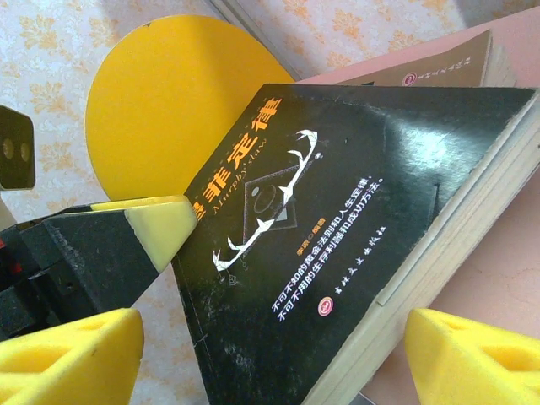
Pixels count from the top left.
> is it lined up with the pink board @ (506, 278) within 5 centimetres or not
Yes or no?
No
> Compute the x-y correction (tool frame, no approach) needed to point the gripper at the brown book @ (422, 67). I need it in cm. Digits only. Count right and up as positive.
[6.7, 6.1]
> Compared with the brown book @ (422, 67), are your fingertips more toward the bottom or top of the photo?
Bottom
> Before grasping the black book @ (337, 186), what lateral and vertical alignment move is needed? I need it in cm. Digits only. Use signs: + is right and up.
[2.6, 1.9]
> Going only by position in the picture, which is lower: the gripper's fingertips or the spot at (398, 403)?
The spot at (398, 403)
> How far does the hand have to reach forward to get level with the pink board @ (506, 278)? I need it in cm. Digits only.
1.4
